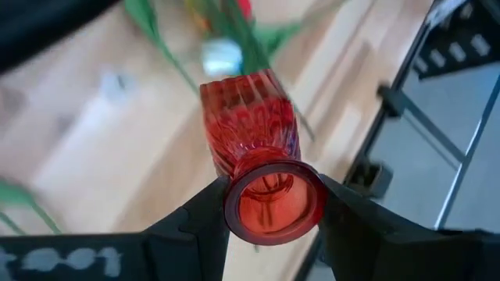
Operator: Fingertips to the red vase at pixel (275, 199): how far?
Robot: 10mm
